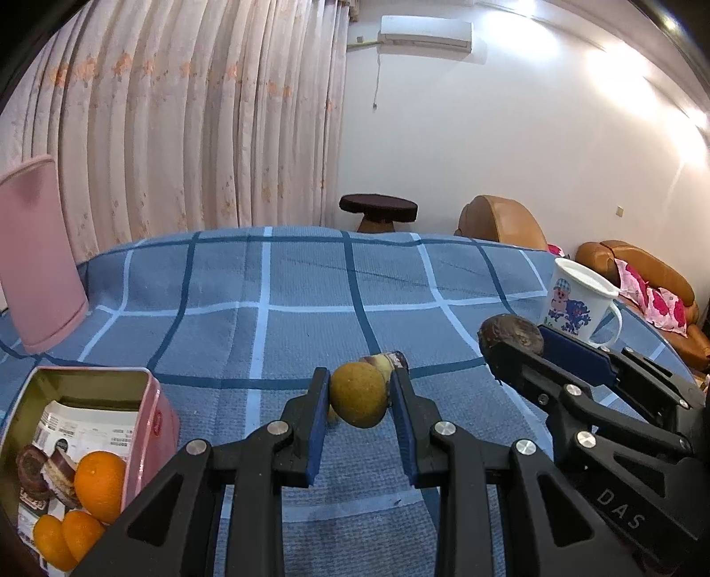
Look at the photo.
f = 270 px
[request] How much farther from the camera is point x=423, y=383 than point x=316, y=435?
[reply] From the viewpoint, point x=423, y=383 is farther than point x=316, y=435 by approximately 5.3 inches.
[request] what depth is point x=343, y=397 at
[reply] The distance from the camera to point x=343, y=397 comes out to 4.2 inches.
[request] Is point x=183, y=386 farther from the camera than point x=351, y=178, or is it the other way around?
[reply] Ranking point x=183, y=386 and point x=351, y=178 by depth, the farther comes out as point x=351, y=178.
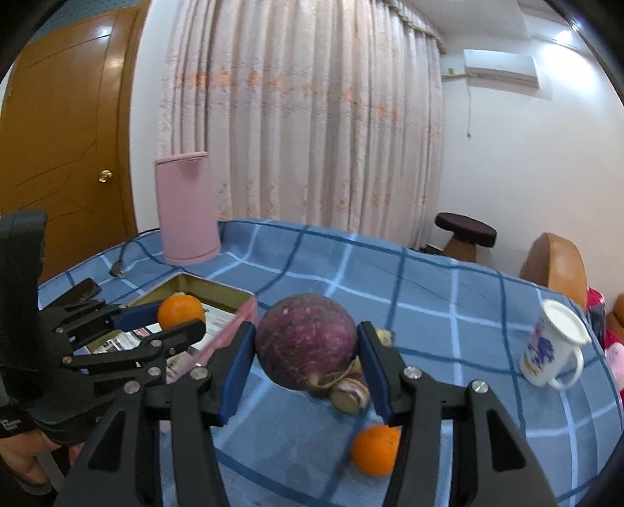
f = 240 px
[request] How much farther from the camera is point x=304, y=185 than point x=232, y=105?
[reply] From the viewpoint, point x=304, y=185 is farther than point x=232, y=105 by approximately 15.3 inches.
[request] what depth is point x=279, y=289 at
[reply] The distance from the camera to point x=279, y=289 comes out to 15.5 inches.
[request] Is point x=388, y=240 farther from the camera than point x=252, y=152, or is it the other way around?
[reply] Ranking point x=388, y=240 and point x=252, y=152 by depth, the farther comes out as point x=388, y=240.
